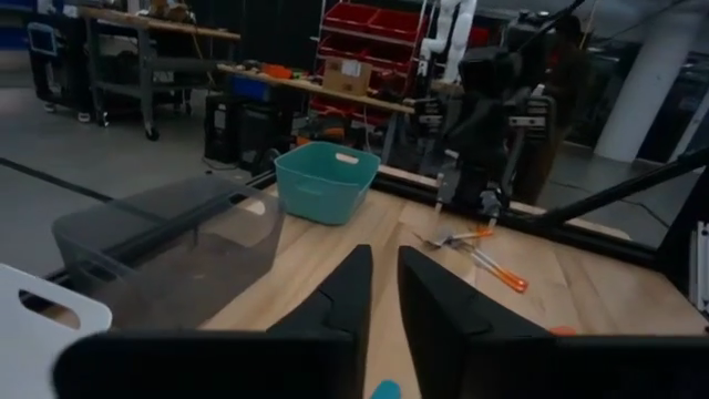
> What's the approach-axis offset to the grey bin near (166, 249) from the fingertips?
29.0 cm
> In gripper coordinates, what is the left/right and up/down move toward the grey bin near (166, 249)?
Left 24.2 cm; down 14.6 cm
